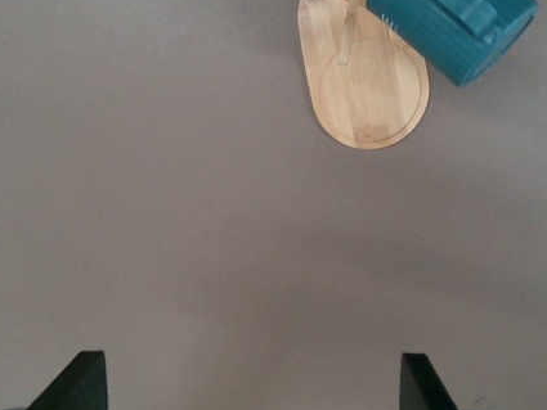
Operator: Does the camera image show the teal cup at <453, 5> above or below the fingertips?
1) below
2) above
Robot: 2
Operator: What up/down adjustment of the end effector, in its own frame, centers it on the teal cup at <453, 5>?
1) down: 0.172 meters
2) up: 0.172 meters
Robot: 2
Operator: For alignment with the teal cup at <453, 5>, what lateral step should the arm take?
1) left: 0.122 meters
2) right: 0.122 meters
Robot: 2
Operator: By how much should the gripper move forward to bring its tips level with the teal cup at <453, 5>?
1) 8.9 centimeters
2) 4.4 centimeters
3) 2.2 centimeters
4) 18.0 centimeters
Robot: 4
